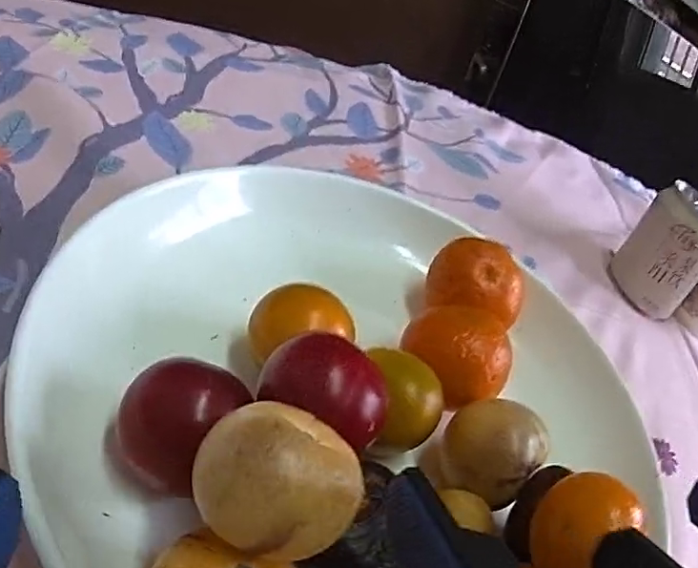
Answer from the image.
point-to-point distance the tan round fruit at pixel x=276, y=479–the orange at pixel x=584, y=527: 9.2 cm
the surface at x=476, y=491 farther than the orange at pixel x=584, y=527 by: 3.8 cm
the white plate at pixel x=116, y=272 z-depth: 19.6 cm
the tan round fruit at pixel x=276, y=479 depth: 11.8 cm
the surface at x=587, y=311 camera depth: 36.6 cm
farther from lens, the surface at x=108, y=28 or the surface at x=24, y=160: the surface at x=108, y=28
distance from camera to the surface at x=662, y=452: 29.6 cm
